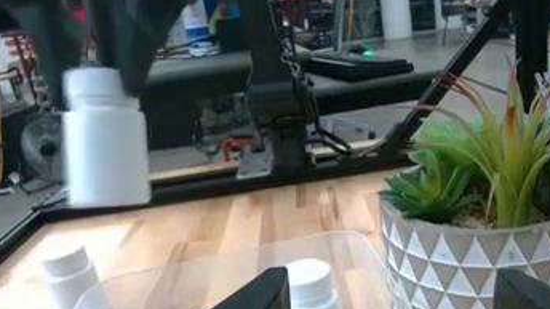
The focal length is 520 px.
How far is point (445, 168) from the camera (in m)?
0.30
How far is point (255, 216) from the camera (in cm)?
67.8
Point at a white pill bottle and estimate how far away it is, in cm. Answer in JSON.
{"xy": [106, 148], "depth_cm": 26.8}
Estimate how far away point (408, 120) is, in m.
0.80
